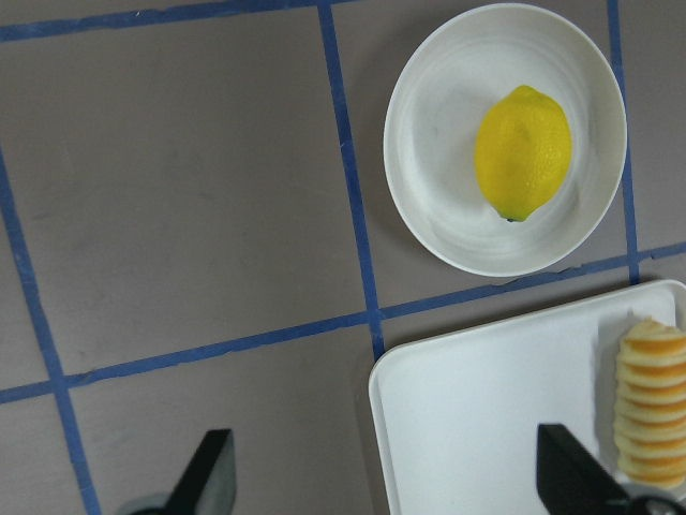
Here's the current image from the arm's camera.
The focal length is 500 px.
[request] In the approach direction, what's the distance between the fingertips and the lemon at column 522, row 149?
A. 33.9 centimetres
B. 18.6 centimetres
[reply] B. 18.6 centimetres
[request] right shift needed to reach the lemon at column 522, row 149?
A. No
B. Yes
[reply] B. Yes
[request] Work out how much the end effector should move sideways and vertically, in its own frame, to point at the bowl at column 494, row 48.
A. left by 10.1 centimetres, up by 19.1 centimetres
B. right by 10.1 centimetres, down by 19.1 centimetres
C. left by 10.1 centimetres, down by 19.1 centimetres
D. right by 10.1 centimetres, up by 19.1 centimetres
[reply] D. right by 10.1 centimetres, up by 19.1 centimetres
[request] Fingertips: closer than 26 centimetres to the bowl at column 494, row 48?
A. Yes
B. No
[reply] B. No
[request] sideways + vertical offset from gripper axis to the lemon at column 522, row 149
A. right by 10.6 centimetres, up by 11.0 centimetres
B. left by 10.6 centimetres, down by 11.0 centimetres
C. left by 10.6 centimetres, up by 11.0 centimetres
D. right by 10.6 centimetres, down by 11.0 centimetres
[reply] A. right by 10.6 centimetres, up by 11.0 centimetres
